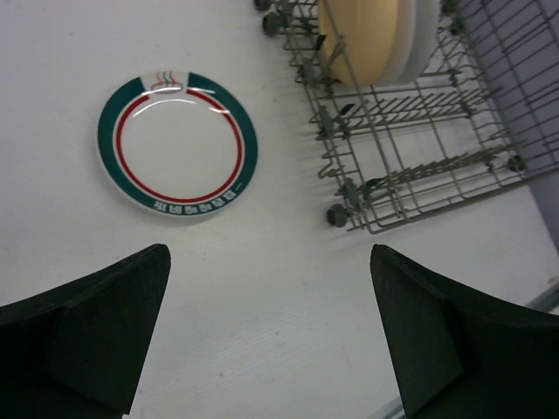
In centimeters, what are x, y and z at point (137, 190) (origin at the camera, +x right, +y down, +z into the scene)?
(-17.2, -2.8, 40.6)

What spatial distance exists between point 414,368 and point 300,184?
42.8cm

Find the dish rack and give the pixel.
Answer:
(410, 166)

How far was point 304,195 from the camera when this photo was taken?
516 millimetres

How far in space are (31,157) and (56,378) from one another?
0.406 meters

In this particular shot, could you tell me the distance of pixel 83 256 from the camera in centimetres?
38.6

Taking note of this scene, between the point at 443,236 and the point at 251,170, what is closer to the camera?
the point at 251,170

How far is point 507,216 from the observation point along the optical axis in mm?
686

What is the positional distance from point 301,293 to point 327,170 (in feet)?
0.650

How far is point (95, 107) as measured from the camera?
428mm

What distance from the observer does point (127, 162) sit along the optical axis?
0.416 m

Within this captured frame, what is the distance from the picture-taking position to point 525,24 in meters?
0.680

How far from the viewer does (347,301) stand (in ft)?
1.654

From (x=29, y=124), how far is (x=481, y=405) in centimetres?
49.0

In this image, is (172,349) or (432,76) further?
(432,76)

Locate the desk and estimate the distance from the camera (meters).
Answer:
(70, 52), 0.431 meters

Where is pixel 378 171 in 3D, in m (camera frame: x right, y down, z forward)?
(0.164, -0.072, 0.580)

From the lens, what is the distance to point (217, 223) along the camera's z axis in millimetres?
456

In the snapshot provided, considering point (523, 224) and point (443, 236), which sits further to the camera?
point (523, 224)
